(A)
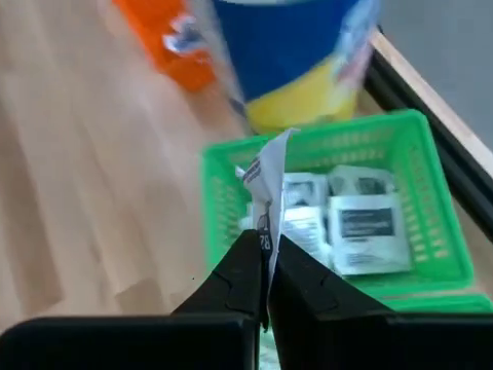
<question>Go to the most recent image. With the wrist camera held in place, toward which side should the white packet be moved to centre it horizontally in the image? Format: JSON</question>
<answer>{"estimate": "left"}</answer>
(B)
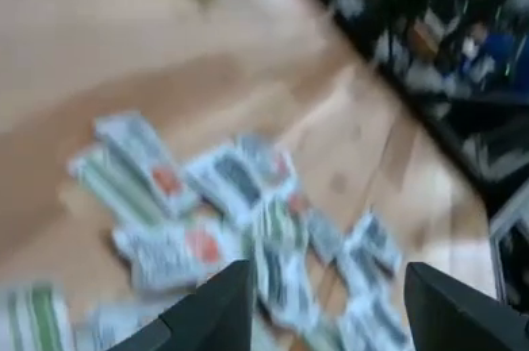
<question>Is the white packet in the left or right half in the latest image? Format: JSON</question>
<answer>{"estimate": "left"}</answer>
